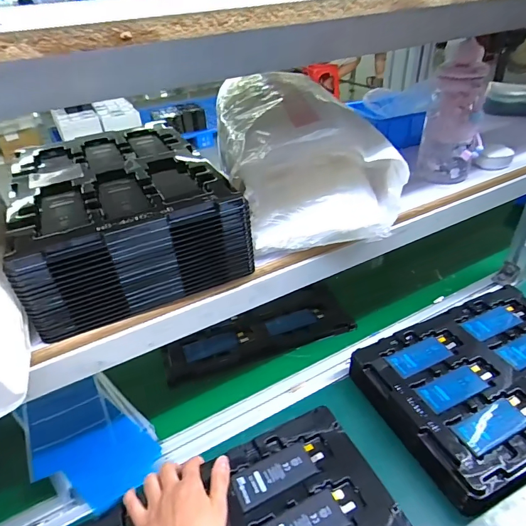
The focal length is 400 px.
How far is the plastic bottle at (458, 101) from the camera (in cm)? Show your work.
Endpoints: (474, 37), (442, 184)
Physical size ≈ 21.9 cm
Size in the image = √((474 - 442)² + (184 - 37)²) = 150 px
Distance = focal length · physical size / size in the image = 400 · 21.9 / 150 = 58.4 cm
